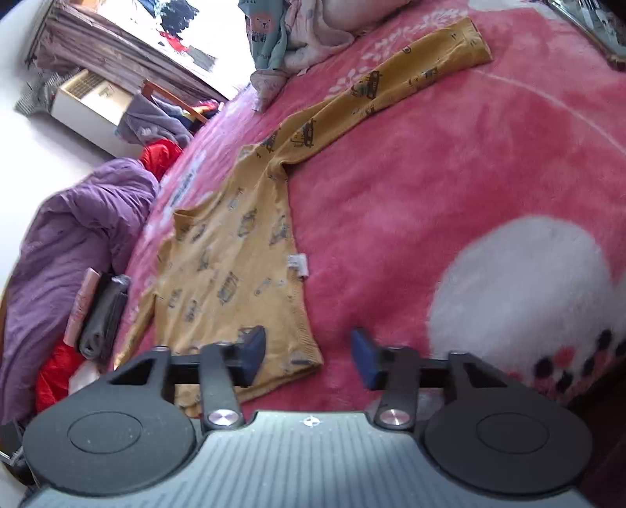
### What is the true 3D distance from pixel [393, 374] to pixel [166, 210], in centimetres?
roughly 81.9 cm

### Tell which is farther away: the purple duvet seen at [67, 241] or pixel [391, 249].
I'd go with the purple duvet seen at [67, 241].

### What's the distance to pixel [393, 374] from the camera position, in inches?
3.0 in.

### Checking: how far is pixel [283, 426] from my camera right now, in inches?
Approximately 2.1 in.

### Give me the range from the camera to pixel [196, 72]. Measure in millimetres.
It's 1821 mm away.

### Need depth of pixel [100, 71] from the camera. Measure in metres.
It's roughly 1.512 m from the lens.

